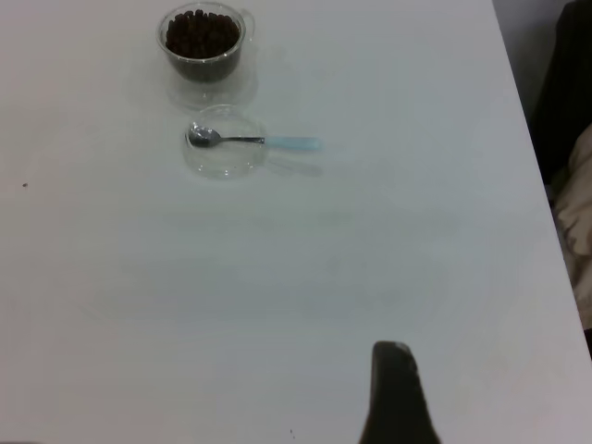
Question: Could you estimate how far pixel (536, 56) is from the camera?
A) 0.981 m
B) 0.657 m
Answer: A

Question: What distance is there between pixel (536, 56) and pixel (576, 387)?
A) 0.697 m
B) 1.267 m
Answer: A

Question: Is the distance from the camera to pixel (56, 409) smaller than the distance from the camera to pixel (497, 128)?
A) Yes
B) No
Answer: A

Question: how far pixel (327, 342) from pixel (448, 301)
A) 0.194 m
B) 0.067 m
C) 0.114 m
Answer: C

